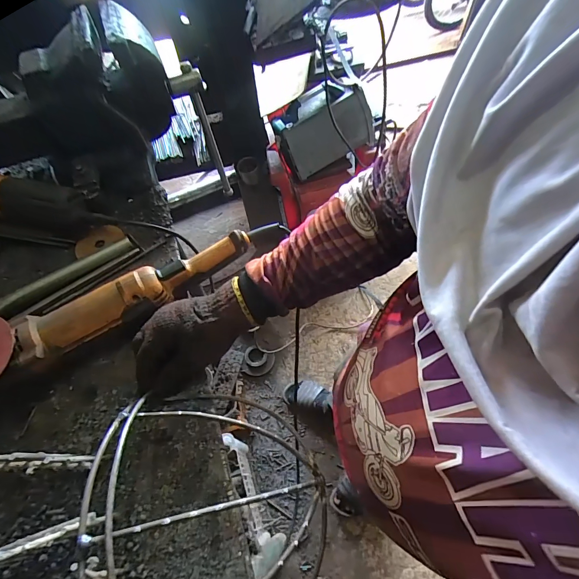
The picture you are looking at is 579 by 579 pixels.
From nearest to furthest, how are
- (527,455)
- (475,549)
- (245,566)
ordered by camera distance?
(527,455), (475,549), (245,566)

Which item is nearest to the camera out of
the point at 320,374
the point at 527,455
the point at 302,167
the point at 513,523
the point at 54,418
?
the point at 527,455

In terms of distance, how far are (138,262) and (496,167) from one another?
48.0 centimetres

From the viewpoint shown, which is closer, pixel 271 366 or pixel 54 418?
pixel 54 418

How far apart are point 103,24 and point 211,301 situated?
41.3cm

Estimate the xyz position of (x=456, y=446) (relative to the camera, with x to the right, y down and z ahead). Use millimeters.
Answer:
(109, 103, 229)

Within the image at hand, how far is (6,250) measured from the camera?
0.55 m

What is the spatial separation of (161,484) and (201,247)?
132.0cm

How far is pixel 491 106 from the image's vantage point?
0.600ft

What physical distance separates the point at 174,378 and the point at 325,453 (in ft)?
3.03

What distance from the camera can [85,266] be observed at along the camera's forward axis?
1.658ft

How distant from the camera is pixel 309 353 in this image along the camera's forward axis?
135.1 cm

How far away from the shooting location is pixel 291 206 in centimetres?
153.9

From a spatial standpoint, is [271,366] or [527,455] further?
[271,366]

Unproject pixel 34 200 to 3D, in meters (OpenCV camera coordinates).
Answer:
(-0.373, -0.130, 0.496)

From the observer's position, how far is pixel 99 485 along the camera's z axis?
0.38 m

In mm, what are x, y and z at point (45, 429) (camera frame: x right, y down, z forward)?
(-293, 168, 410)

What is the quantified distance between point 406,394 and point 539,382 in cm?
10.5

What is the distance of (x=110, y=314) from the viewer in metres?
0.42

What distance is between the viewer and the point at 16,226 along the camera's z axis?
541 millimetres

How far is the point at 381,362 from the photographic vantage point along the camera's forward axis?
11.83 inches

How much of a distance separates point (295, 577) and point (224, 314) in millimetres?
1032

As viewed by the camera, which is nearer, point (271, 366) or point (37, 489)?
point (37, 489)
